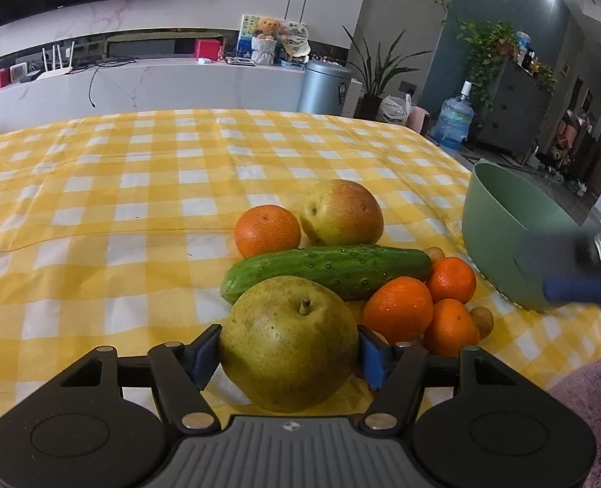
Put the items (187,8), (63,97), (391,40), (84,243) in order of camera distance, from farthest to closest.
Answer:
(391,40)
(187,8)
(63,97)
(84,243)

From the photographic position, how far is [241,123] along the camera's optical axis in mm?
452

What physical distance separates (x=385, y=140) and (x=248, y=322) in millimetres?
504

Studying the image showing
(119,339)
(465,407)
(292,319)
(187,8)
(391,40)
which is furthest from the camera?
(391,40)

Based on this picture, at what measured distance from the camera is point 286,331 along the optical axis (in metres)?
0.11

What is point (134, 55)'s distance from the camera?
1.36 meters

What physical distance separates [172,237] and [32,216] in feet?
0.50

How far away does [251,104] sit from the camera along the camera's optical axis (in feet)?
5.18

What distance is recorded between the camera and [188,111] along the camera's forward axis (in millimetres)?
463

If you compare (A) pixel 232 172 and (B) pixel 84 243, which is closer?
(B) pixel 84 243

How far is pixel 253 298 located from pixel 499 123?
3.13m

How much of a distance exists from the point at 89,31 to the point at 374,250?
1905mm

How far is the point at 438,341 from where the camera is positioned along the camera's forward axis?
0.18m

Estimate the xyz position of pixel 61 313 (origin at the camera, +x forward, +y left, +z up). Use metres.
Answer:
(0.156, 0.155, -0.044)

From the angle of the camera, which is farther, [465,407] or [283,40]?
[283,40]

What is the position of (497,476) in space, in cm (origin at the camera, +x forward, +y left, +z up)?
(3.6, -3.7, -4.2)

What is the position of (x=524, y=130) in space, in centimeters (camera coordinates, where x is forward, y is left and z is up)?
(253.4, -239.7, 123.2)

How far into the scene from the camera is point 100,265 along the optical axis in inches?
7.66

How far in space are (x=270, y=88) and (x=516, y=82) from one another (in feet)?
7.52

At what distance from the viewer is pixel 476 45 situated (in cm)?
192.0

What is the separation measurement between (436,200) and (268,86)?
1437 millimetres

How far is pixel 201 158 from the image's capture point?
343 mm

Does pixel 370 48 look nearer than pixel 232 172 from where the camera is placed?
No
